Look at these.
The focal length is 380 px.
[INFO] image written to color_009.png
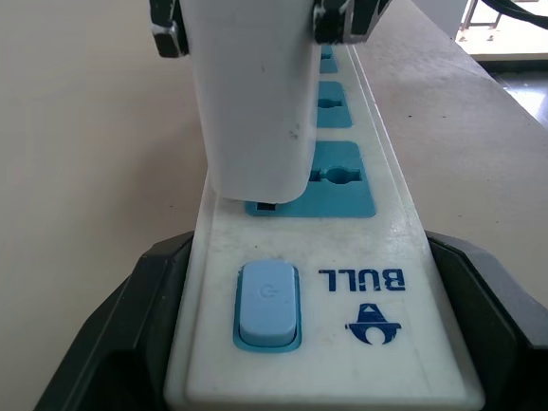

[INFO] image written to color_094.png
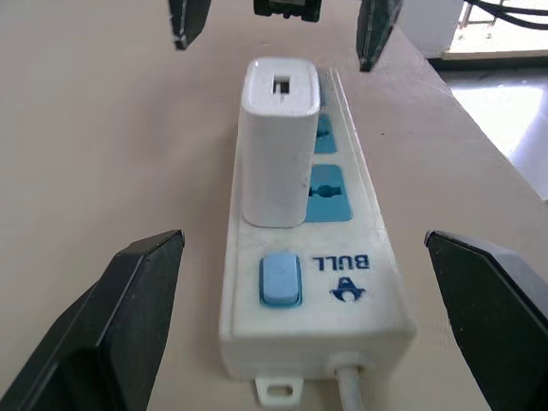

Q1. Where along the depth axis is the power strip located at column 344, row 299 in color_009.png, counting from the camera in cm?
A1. Depth: 8 centimetres.

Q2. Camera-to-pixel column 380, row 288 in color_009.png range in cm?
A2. It's roughly 8 centimetres from the lens.

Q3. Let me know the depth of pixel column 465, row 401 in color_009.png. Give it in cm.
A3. About 6 centimetres from the camera.

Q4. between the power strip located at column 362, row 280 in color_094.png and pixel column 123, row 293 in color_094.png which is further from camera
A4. The power strip located at column 362, row 280 in color_094.png, it's more distant.

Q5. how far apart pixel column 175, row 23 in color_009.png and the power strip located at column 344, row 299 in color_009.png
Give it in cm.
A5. About 6 centimetres apart.

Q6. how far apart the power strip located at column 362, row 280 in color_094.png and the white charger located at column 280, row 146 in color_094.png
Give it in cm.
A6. The distance is about 5 centimetres.

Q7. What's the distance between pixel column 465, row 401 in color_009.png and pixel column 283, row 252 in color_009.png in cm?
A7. Roughly 4 centimetres.

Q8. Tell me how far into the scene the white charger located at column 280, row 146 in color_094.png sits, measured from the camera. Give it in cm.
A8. I'd estimate 10 centimetres.

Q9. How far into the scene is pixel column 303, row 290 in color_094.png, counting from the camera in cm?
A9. About 11 centimetres.

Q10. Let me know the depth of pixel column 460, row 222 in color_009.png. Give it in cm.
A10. Around 14 centimetres.

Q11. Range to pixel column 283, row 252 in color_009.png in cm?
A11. I'd estimate 9 centimetres.

